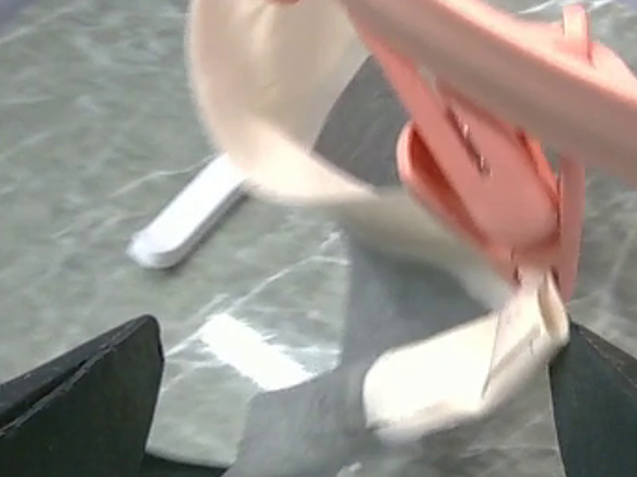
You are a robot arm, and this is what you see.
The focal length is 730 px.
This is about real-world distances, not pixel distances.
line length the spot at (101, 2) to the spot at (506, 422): 0.527 meters.
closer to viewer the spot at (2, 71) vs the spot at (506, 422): The spot at (506, 422).
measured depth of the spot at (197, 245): 0.567 meters.
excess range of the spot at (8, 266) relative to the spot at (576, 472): 0.460 meters.
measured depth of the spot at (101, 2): 0.703 meters.
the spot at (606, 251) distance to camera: 0.516 meters.
